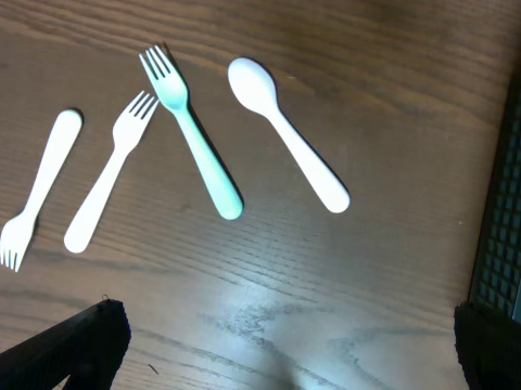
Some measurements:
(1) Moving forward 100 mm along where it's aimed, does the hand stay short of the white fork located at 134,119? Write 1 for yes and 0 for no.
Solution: 1
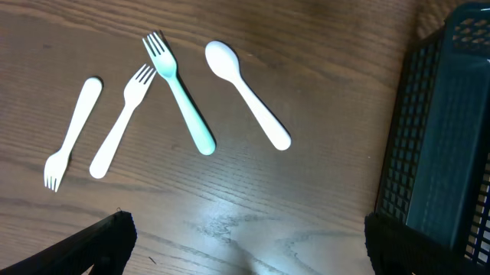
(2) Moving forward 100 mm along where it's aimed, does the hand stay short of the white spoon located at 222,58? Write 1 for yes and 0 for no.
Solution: 1
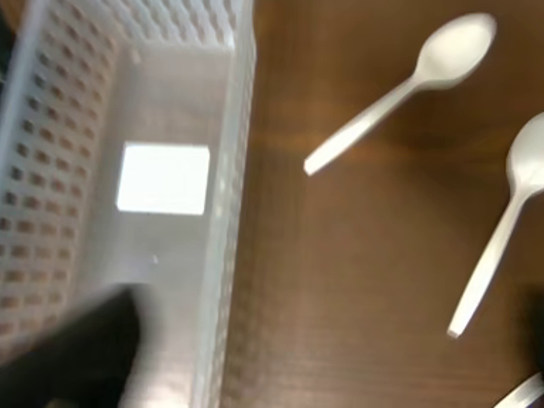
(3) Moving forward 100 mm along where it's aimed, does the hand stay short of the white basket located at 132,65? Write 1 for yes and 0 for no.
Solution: 1
